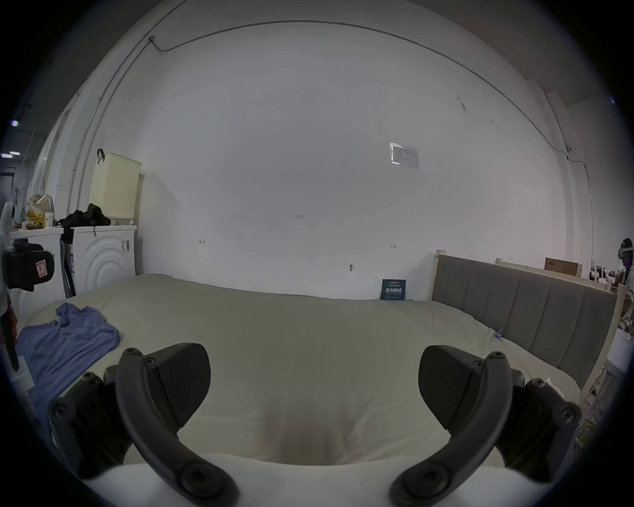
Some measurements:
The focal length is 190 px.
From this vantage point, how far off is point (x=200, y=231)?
1090 mm
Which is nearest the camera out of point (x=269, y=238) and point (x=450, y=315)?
point (x=450, y=315)
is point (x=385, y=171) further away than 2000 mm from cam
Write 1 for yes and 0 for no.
0
